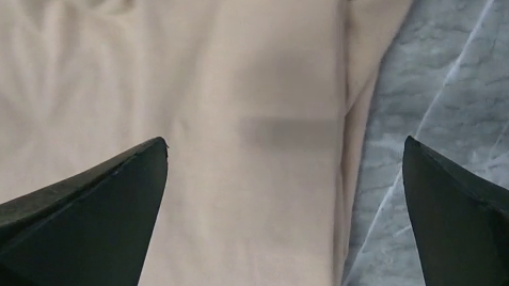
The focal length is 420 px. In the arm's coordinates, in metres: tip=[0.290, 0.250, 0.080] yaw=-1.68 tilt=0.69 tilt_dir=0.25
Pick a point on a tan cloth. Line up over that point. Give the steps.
Tan cloth: at (219, 16)
Going straight down, the gripper lands at: (316, 115)
Offset right in the picture ≈ -0.046 m
Offset up in the picture ≈ 0.044 m
Picture right, in the arm's axes = (cos(yaw), sin(yaw)) = (cos(-1.68), sin(-1.68)) = (-0.109, -0.994)
Picture up, in the arm's axes = (-sin(yaw), cos(yaw)) = (0.994, -0.109)
Move = offset right × picture right + offset up × picture up = -0.046 × (-0.109, -0.994) + 0.044 × (0.994, -0.109) = (0.049, 0.041) m
New position = tip + move = (0.290, 0.250) + (0.049, 0.041) = (0.339, 0.291) m
Length of the move = √(0.049² + 0.041²) = 0.064 m
Lined up already (within 0.02 m)? 0.064 ≥ 0.02, so no
